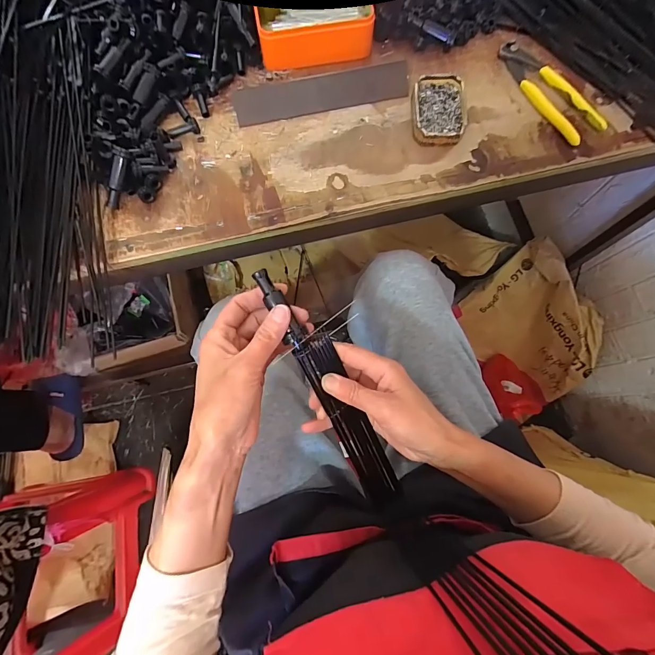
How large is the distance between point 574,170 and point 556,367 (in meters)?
0.612

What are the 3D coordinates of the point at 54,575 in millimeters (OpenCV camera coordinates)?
(-716, 650, 942)

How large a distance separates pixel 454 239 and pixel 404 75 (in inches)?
24.49

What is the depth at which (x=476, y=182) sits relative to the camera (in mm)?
424

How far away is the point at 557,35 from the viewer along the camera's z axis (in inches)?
17.94

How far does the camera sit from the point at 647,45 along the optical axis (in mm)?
423

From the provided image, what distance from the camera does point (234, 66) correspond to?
0.463m

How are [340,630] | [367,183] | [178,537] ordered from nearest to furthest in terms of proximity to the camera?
[340,630]
[178,537]
[367,183]

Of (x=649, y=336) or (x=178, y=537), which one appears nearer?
(x=178, y=537)

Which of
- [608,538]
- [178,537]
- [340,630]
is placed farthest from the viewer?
[608,538]

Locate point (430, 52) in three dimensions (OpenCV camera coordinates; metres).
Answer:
(0.134, -0.358, 0.467)

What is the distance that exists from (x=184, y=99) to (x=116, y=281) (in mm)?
245

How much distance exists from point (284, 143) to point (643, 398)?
2.889ft

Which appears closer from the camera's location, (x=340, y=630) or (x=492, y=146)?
(x=340, y=630)

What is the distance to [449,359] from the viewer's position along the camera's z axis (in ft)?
1.455

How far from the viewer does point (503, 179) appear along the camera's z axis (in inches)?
16.65

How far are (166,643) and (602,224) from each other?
0.979 metres

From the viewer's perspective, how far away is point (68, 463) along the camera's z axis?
1015mm

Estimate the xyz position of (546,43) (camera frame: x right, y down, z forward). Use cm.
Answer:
(28.2, -36.4, 46.1)

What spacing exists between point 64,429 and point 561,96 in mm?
1121

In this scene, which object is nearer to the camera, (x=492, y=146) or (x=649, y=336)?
(x=492, y=146)

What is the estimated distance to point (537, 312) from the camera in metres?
0.910

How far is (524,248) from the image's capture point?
889mm
